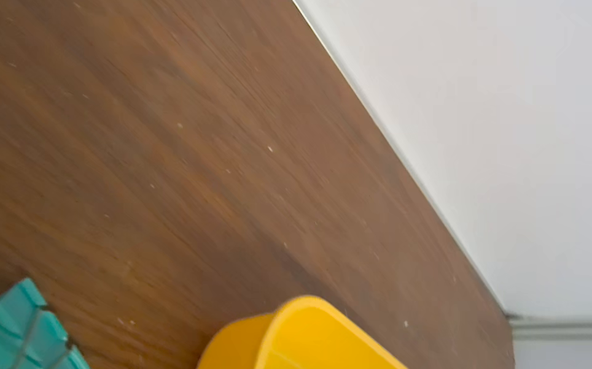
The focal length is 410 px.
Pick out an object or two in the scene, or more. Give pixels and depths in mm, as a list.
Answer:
- teal clip (27, 347): 178 mm

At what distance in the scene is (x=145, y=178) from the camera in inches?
9.89

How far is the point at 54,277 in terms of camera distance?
20.1cm

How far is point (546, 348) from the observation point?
2.578 feet

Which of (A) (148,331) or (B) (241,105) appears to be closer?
(A) (148,331)

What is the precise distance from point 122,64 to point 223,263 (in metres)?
0.14

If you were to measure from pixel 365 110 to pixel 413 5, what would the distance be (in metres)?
0.13

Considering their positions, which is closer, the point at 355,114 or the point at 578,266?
the point at 355,114

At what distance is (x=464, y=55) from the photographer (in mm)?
449

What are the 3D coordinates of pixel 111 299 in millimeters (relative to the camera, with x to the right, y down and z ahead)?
(-99, 58, 221)

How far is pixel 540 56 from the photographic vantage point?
0.43 metres

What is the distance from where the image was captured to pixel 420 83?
48.7 cm

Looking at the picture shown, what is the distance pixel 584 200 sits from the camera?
0.56 m

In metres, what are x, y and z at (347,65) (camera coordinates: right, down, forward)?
(0.061, -0.132, 0.492)

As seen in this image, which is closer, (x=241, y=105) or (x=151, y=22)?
(x=151, y=22)

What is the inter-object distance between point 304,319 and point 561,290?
627mm

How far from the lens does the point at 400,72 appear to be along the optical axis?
19.00 inches

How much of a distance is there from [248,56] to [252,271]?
0.17m
